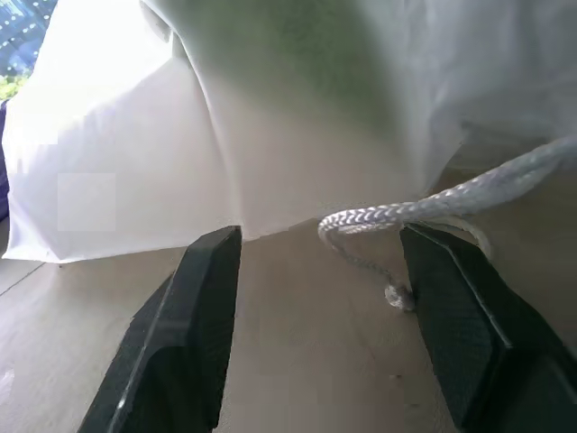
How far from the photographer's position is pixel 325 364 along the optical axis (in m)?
0.097

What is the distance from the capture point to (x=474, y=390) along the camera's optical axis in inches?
2.44

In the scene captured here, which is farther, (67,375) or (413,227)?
(67,375)

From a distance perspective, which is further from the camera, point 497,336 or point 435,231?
point 435,231

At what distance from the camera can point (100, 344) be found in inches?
5.78

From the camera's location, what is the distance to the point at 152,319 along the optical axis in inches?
2.49

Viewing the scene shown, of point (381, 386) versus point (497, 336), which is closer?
point (497, 336)

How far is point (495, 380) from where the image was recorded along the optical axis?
59 mm

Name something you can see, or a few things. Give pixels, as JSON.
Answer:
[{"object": "white cord", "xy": [424, 209]}]

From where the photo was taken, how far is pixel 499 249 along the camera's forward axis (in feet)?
0.294

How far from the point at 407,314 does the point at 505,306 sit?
35 millimetres

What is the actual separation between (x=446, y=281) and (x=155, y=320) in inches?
2.27

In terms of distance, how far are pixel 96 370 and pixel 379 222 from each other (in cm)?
12.3

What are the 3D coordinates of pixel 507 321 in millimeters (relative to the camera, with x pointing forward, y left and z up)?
(59, -37, -18)

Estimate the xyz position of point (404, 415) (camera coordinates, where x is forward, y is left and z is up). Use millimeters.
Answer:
(76, -25, -43)

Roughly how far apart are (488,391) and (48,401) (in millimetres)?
154

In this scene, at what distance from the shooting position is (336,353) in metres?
0.098

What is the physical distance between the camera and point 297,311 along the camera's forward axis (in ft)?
0.358
